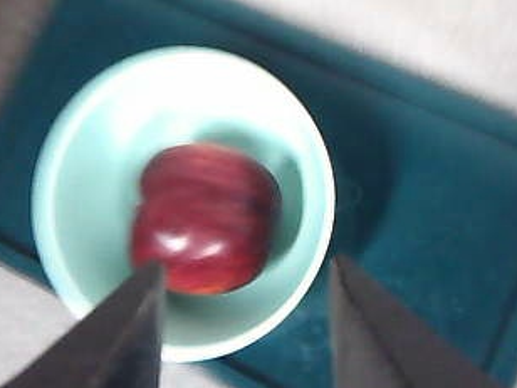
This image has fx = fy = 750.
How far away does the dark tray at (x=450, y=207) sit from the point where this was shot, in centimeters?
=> The camera is 33.3 centimeters from the dark tray at (x=450, y=207).
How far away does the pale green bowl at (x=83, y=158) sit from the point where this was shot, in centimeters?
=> The camera is 32.8 centimeters from the pale green bowl at (x=83, y=158).
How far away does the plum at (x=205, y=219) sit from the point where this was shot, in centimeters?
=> The camera is 30.0 centimeters from the plum at (x=205, y=219).
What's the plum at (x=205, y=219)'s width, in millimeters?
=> The plum at (x=205, y=219): about 57 millimeters.
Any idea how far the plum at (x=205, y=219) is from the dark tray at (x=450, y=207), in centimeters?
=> Best guess: 11.1 centimeters.
